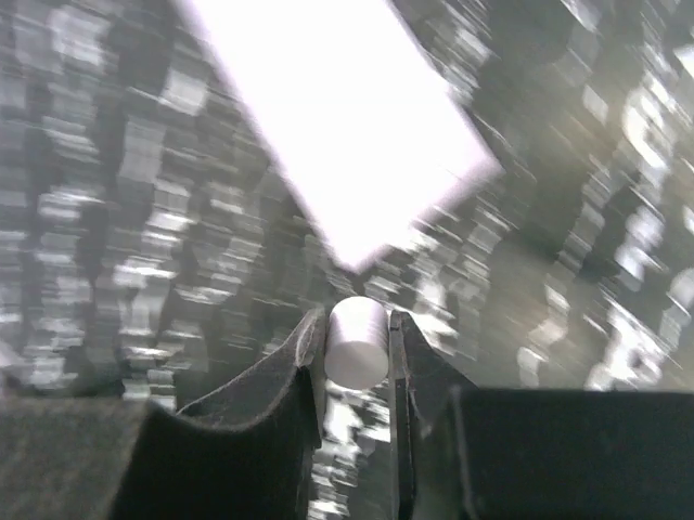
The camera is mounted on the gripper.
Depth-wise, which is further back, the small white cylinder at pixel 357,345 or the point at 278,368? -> The small white cylinder at pixel 357,345.
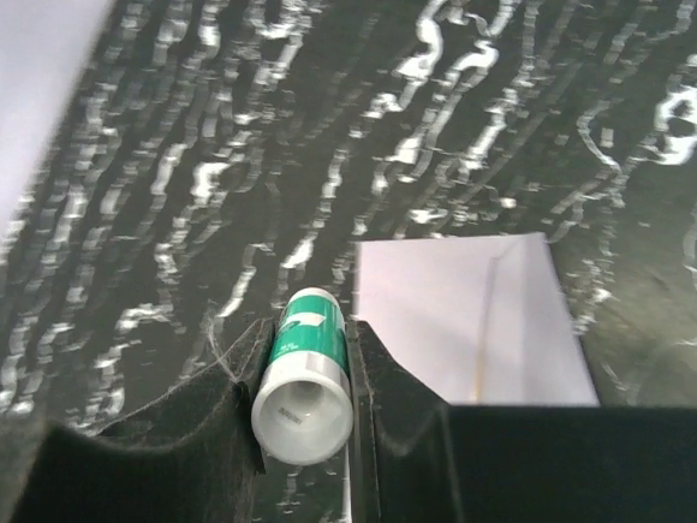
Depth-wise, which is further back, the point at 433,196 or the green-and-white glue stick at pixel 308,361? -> The point at 433,196.
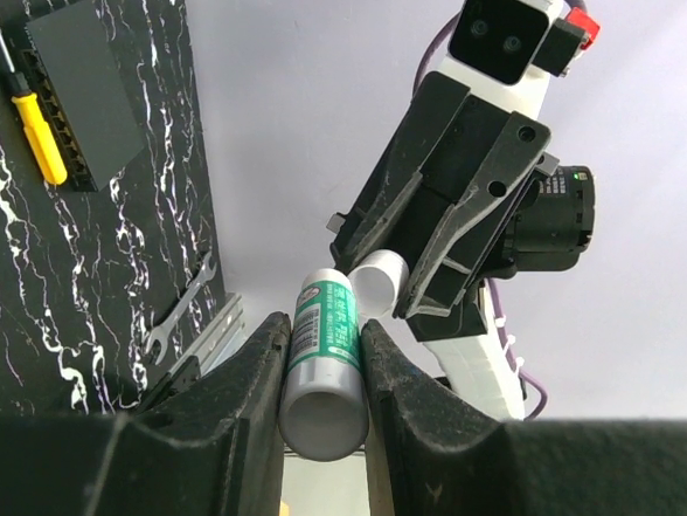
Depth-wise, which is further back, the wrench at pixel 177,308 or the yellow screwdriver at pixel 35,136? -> The wrench.
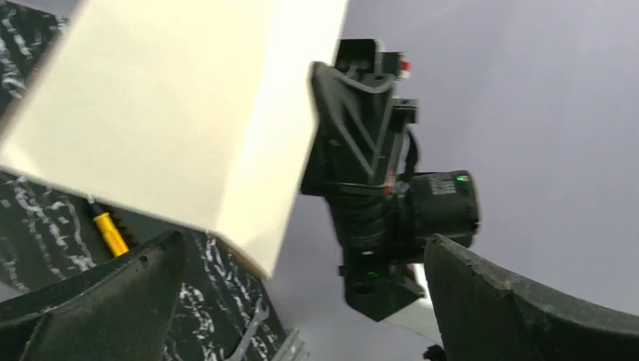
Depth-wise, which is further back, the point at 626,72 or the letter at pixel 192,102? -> The point at 626,72.
